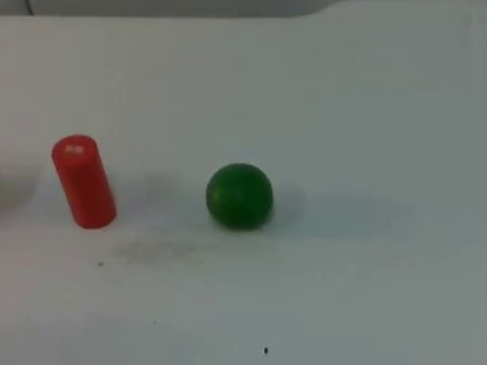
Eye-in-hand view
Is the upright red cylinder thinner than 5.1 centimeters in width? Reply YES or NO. YES.
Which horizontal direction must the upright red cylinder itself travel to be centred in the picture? Right.
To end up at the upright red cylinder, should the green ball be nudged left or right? Left.
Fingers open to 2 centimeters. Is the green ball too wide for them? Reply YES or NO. YES.
